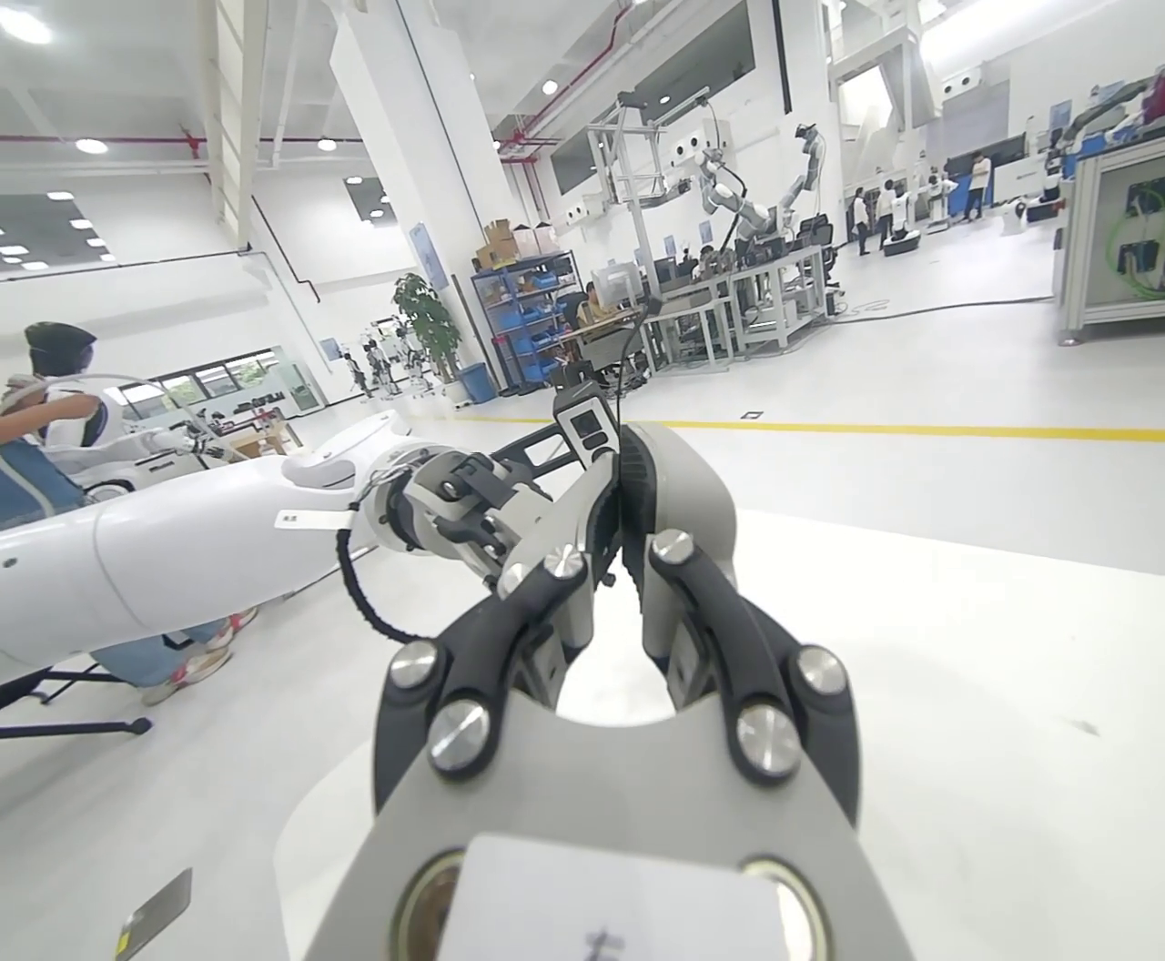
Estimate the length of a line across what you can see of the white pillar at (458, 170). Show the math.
True span ≈ 131.7 cm
Opposite edges: (390, 200), (496, 154)
Apparent span = √((496 − 390)² + (200 − 154)²) = 116 px
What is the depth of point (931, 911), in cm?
22.1
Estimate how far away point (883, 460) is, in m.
1.844
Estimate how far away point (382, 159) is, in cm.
435.8
